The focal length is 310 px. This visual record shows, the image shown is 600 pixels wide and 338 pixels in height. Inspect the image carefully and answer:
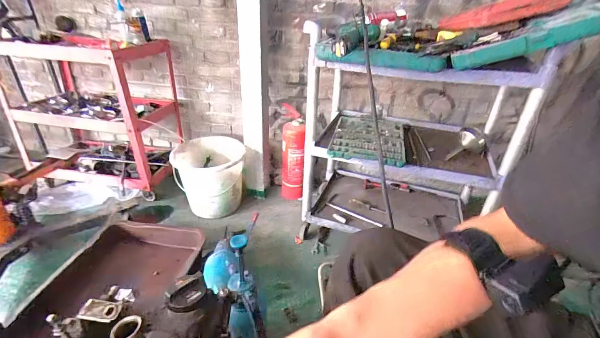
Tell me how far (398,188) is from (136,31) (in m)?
1.384

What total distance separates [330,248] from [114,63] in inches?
43.99

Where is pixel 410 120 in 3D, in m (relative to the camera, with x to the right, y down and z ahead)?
(0.540, -0.237, 1.505)

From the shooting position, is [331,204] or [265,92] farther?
[265,92]

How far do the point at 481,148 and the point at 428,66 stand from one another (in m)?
0.421

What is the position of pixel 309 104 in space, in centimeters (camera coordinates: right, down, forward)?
(3.5, -23.9, 113.9)

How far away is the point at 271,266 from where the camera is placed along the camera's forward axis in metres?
1.202

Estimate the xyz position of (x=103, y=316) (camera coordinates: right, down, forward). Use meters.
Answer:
(-0.225, 0.169, 0.354)

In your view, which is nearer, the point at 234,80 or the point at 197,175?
the point at 197,175

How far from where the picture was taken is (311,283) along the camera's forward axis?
45.90 inches

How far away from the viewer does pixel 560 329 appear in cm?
34.7

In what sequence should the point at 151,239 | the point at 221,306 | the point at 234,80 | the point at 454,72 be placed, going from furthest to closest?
the point at 234,80
the point at 151,239
the point at 454,72
the point at 221,306

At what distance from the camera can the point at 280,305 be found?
1067 millimetres

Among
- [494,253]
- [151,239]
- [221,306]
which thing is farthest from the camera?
[151,239]

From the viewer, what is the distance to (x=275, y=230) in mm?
1457

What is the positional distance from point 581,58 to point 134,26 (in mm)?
1539

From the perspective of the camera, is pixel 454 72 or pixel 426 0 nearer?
pixel 454 72

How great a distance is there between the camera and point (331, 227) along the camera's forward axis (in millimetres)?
1308

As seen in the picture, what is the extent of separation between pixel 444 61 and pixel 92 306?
37.16 inches

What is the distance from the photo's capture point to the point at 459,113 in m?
1.512

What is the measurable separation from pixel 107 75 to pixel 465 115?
6.078 ft

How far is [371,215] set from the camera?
135.5 cm

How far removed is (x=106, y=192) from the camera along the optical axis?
1.548m
